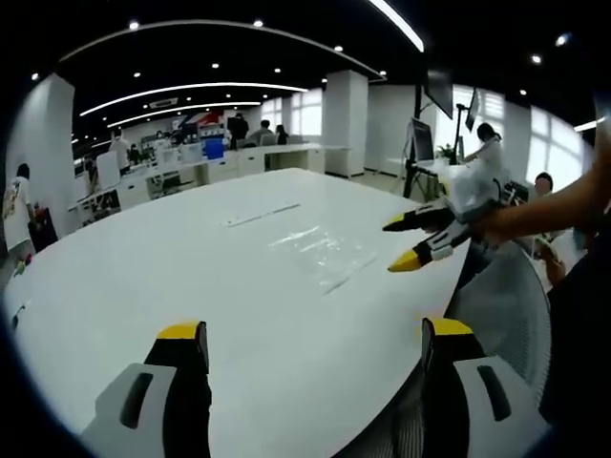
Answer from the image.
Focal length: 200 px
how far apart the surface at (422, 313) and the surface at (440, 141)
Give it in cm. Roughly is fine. 480cm.
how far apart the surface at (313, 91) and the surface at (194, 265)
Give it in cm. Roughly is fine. 617cm.
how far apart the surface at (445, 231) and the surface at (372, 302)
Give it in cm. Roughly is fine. 17cm.
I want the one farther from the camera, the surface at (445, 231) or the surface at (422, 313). The surface at (422, 313).
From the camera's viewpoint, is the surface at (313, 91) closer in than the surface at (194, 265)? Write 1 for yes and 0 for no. 0
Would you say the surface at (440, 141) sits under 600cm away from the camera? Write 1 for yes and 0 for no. 1
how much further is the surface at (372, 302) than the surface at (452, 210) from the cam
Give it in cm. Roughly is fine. 8cm.
